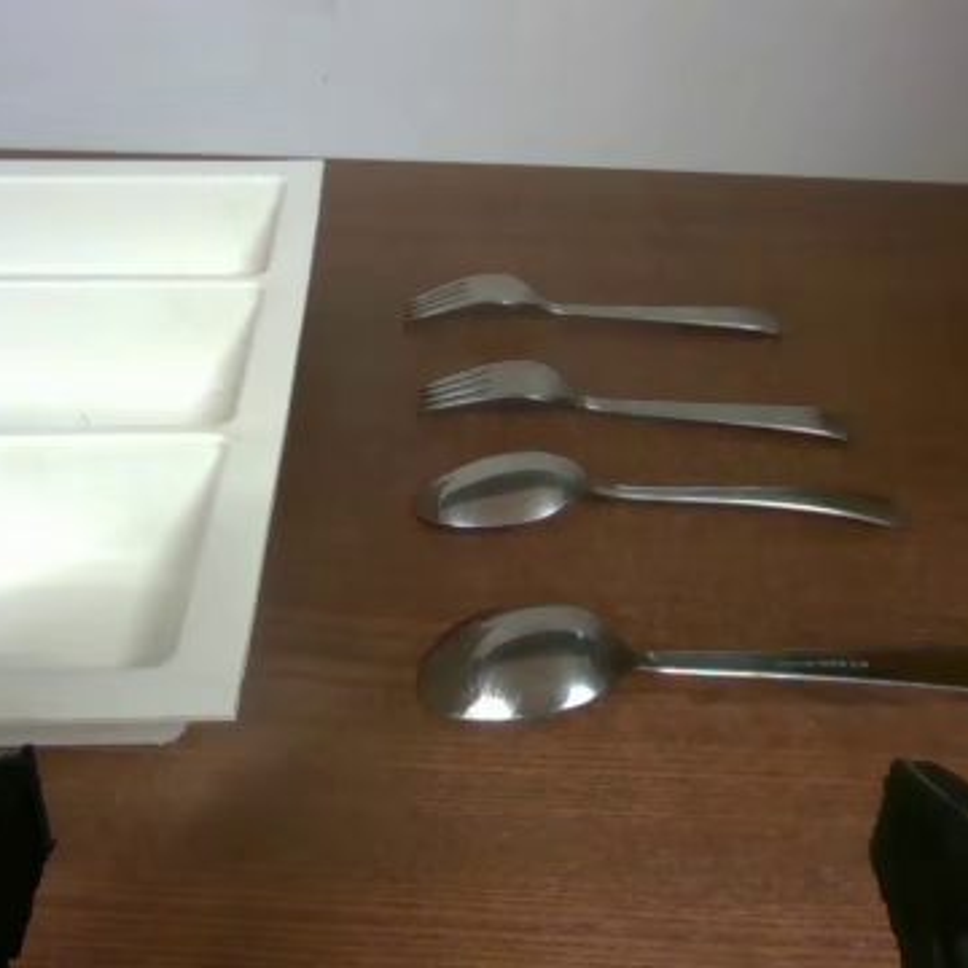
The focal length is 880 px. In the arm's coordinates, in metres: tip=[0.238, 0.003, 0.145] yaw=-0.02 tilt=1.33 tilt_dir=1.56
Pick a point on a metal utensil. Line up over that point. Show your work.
Metal utensil: at (522, 662)
Going straight down, the gripper lands: below the image
Error right in the image ~ 0.015 m
Error up in the image ~ 0.128 m
Image right, in the arm's axes = (cos(yaw), sin(yaw)) = (cos(-0.02), sin(-0.02)) = (1.000, -0.020)
Image up, in the arm's axes = (-sin(yaw), cos(yaw)) = (0.020, 1.000)
Move = error right * image right + error up * image up = 0.015 * (1.000, -0.020) + 0.128 * (0.020, 1.000) = (0.018, 0.128) m
New position = tip + move = (0.238, 0.003) + (0.018, 0.128) = (0.256, 0.131) m
Distance to move = sqrt(0.018**2 + 0.128**2) = 0.129 m
Lined up to begin with (within 0.02 m)? 0.129 >= 0.02, so no
